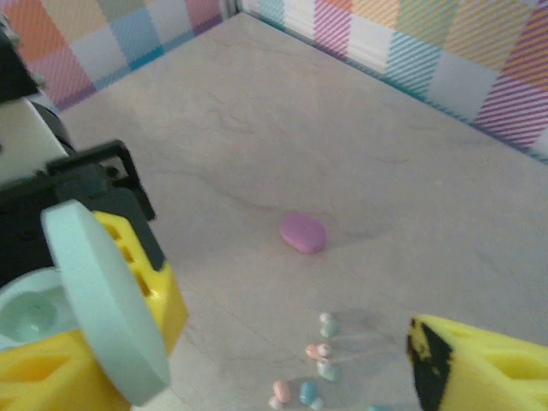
Is the wireless bluetooth earbuds at column 318, row 350 beyond where the jaws end up after a 18 inches advance along their pointing direction? Reply YES or NO.

NO

Side offset from my fingertips to the purple case at column 302, row 232? (in inches)

1.5 inches right

Ignoring left-right and up-down, how far ahead of the fingers along the approach axis is the purple case at column 302, row 232? (in inches)

11.5 inches

In the wrist cam view, is the wireless bluetooth earbuds at column 318, row 350 up or down from where the gripper points, and by how much? (in inches)

8.8 inches down

Identify whether the wireless bluetooth earbuds at column 318, row 350 is left or right of the gripper in the image.

Right

